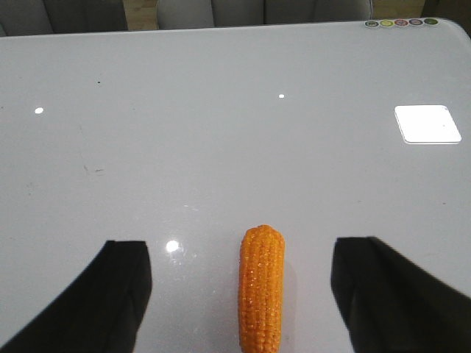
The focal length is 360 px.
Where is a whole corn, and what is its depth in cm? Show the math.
Location: (262, 248)
Edge pixels: (239, 288), (282, 290)
Span in pixels = √((282 − 239)² + (290 − 288)²) = 43 px
Actual span ≈ 4.1 cm
Distance from the camera = focal length × actual span ÷ span in pixels = 360 × 4.1 ÷ 43 = 34.3 cm
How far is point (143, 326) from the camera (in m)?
0.364
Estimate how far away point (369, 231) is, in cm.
42.2
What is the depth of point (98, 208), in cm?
46.7
